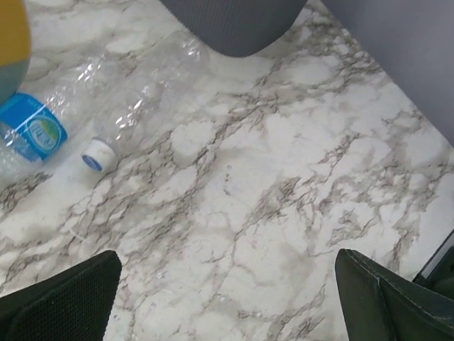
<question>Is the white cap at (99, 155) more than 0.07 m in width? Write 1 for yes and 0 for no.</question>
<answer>0</answer>
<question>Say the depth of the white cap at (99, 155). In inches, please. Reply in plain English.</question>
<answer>The white cap at (99, 155) lies at roughly 15.6 in from the camera.</answer>
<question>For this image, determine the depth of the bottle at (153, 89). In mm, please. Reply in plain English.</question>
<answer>From the viewpoint of this photo, the bottle at (153, 89) is 498 mm away.</answer>
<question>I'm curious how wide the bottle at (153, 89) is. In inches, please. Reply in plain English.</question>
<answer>The width of the bottle at (153, 89) is 2.8 in.</answer>
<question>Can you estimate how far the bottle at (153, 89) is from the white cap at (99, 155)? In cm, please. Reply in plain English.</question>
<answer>As the crow flies, the white cap at (99, 155) to the bottle at (153, 89) is 14.7 cm.</answer>
